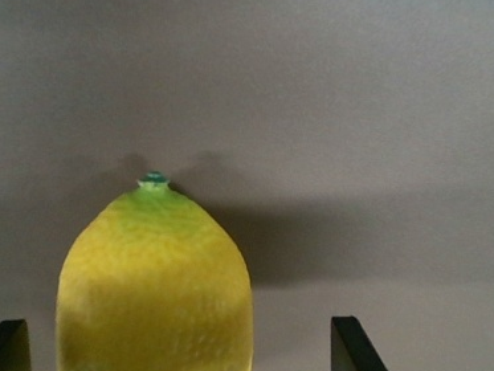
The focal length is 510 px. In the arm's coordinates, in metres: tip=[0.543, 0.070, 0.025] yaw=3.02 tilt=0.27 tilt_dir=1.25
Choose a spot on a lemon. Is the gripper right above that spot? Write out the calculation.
Lemon: at (155, 321)
Where the gripper would land: (181, 325)
Offset right in the image ≈ -0.004 m
Offset up in the image ≈ 0.025 m
Image right, in the arm's axes = (cos(yaw), sin(yaw)) = (cos(3.02), sin(3.02)) = (-0.993, 0.121)
Image up, in the arm's axes = (-sin(yaw), cos(yaw)) = (-0.121, -0.993)
Move = offset right × image right + offset up × image up = -0.004 × (-0.993, 0.121) + 0.025 × (-0.121, -0.993) = (0.001, -0.025) m
Goal = tip + move = (0.543, 0.070) + (0.001, -0.025) = (0.544, 0.045) m
Length of the move = √(0.001² + (-0.025)²) = 0.025 m
Lined up (within 0.02 m)? 0.025 ≥ 0.02, so no
